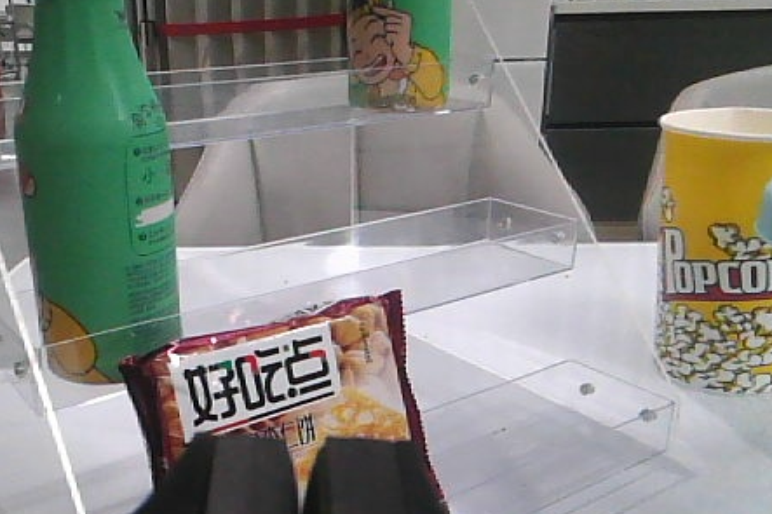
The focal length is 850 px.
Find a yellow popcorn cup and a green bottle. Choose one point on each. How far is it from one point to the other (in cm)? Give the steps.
Yellow popcorn cup: pixel (731, 290), depth: about 55.5 cm
Green bottle: pixel (91, 126), depth: about 34.9 cm
Offset across the image: about 36.7 cm
Depth offset = 55.5 - 34.9 = 20.6 cm
Distance = sqrt(offset across the image^2 + depth offset^2) = sqrt(36.7^2 + 20.6^2) = 42.1 cm
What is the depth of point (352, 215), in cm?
108.8
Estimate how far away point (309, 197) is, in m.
1.06
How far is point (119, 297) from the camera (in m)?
0.37
